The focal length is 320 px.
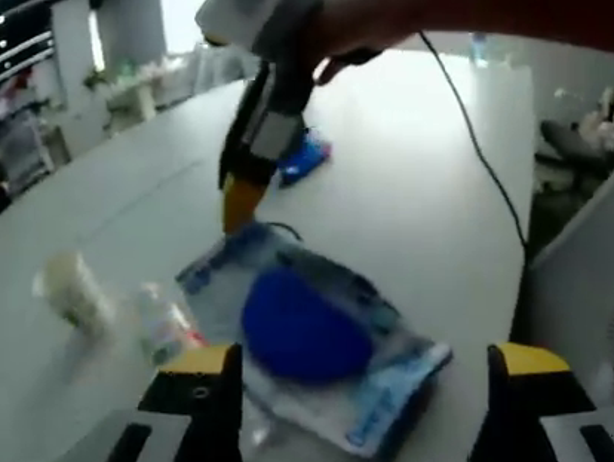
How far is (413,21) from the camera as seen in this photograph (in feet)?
0.482

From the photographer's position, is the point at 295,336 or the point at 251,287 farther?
the point at 251,287

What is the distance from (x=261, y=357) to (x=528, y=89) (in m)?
1.154

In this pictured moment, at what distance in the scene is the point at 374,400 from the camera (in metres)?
0.184

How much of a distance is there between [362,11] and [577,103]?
6.317 feet

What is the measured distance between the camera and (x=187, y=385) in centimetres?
8.5

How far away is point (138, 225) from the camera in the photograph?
43.3 centimetres

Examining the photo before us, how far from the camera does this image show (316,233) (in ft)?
1.173

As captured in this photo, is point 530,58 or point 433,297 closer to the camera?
point 433,297

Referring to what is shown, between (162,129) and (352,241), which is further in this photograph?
(162,129)

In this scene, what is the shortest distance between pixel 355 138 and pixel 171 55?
11.976ft

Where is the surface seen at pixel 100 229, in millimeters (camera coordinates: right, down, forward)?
(-350, 2, 445)

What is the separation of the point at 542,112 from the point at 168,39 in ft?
14.650

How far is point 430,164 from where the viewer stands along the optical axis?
450 millimetres

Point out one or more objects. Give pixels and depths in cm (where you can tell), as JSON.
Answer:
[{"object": "plastic bottle", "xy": [157, 318], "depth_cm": 22.0}, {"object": "paper cup", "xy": [73, 290]}, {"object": "white table", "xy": [395, 186], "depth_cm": 41.4}, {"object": "blue packet", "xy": [304, 158]}]

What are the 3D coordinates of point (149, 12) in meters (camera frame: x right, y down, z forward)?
(-2.530, -3.100, 3.404)

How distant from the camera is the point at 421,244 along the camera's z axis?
31.6 cm

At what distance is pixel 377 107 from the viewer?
0.710 meters
